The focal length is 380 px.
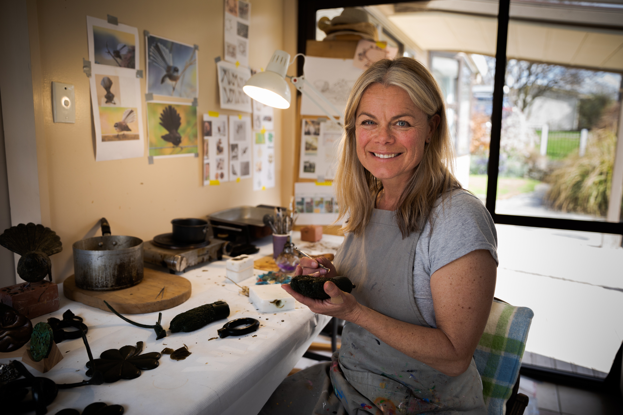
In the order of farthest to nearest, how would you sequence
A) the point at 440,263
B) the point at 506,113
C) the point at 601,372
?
the point at 506,113 > the point at 601,372 > the point at 440,263

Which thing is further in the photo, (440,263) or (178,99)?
(178,99)

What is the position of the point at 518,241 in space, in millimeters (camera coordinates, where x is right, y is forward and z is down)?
(1501, 2779, 245)

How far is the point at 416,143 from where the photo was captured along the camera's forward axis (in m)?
1.15

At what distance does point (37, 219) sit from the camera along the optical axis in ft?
4.70

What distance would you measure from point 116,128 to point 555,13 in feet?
13.9

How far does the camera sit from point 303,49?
294 centimetres

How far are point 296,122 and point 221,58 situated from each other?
0.88 metres

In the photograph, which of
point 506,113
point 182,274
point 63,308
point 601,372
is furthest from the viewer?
point 506,113

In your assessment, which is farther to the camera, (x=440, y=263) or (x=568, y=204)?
(x=568, y=204)

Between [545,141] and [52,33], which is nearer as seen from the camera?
[52,33]

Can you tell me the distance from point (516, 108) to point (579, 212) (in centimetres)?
162

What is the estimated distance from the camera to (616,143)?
442 centimetres

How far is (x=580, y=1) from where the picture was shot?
11.3 ft

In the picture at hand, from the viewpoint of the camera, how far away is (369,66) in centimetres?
119

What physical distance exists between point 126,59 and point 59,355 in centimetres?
126

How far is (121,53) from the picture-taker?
168 centimetres

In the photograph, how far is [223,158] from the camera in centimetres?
241

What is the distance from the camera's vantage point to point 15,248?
4.21 ft

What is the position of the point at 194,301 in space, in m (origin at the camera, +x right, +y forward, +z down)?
(-0.44, 1.43, 0.35)

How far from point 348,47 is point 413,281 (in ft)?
6.39

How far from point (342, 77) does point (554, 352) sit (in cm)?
233

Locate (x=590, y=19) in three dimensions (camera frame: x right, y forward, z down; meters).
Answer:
(2.66, 3.65, -1.79)
